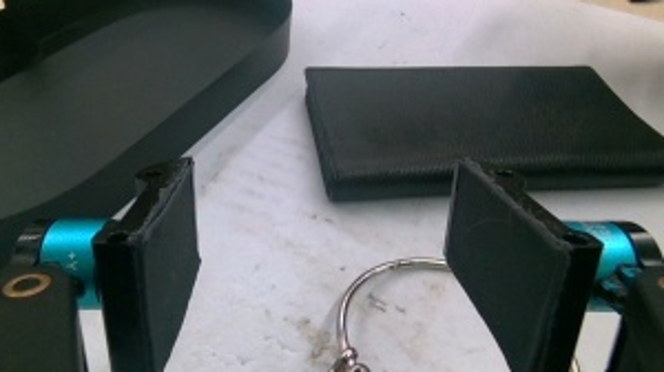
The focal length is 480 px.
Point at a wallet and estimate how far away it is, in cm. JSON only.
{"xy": [536, 120], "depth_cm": 26.1}
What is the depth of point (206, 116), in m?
0.258
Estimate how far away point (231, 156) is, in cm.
25.5
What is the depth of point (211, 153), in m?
0.255
